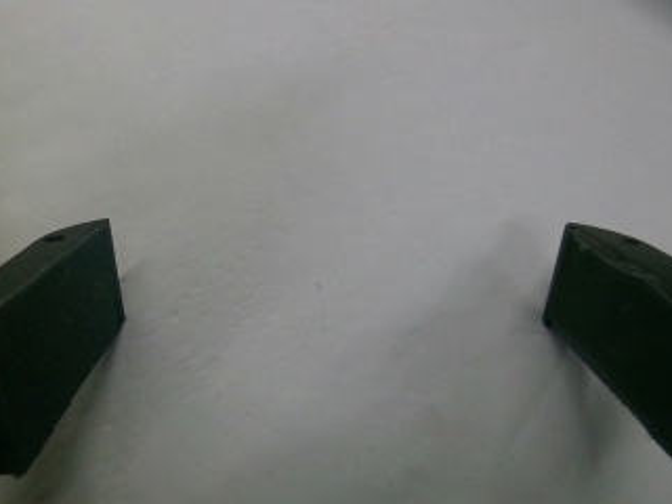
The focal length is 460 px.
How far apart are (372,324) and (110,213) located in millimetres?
66

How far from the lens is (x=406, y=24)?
0.445 ft

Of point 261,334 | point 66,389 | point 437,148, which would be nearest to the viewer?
point 66,389

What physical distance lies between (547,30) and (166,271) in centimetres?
12.9

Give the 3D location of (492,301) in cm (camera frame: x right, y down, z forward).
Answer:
(3.4, 1.1, 10.2)

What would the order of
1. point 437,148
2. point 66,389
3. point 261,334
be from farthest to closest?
point 437,148
point 261,334
point 66,389

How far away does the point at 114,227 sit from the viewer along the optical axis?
10.3 cm

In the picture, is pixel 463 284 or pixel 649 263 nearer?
pixel 649 263

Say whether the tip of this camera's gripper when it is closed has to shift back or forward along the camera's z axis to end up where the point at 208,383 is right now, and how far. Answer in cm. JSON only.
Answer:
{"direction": "back", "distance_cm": 2.2}

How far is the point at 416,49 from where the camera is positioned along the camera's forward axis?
0.432ft

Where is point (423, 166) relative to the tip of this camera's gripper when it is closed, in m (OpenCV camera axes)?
(0.019, -0.023, 0.004)

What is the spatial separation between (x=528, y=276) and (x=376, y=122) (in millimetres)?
53

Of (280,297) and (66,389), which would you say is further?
(280,297)

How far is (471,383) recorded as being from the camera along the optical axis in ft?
0.310

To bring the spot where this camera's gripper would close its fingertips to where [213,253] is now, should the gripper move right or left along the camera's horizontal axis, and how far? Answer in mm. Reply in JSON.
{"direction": "left", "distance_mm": 30}

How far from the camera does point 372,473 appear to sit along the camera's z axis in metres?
0.086

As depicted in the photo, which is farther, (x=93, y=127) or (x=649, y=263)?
(x=93, y=127)

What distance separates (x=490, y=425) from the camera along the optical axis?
92 millimetres

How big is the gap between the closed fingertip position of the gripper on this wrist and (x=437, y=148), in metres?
0.038

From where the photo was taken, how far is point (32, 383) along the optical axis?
0.061 meters

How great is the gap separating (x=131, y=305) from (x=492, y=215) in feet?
0.280

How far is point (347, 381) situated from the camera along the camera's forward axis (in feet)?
0.304

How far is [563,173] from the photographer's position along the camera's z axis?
11.8 cm

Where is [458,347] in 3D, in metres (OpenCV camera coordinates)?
(0.026, 0.020, 0.098)

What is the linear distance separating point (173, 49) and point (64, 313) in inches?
3.46

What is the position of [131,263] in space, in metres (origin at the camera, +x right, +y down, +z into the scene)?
(-0.046, 0.003, 0.099)

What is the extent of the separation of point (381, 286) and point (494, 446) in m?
0.038
